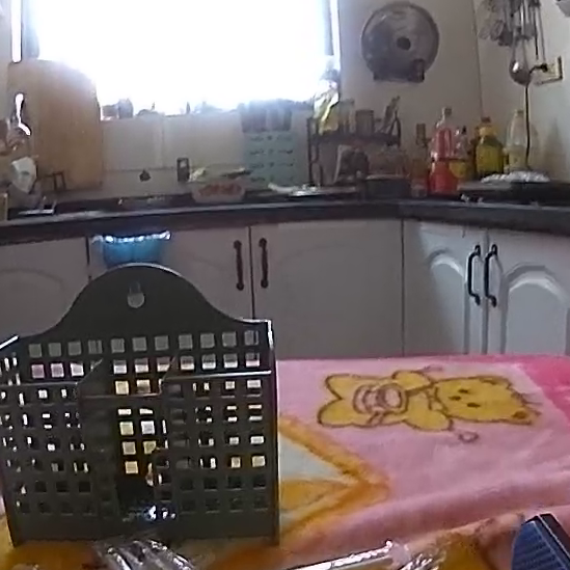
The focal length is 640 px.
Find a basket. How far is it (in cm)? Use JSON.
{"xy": [130, 460], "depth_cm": 37.7}
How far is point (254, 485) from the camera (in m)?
0.371
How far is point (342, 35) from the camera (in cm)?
206.0
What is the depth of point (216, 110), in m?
2.076
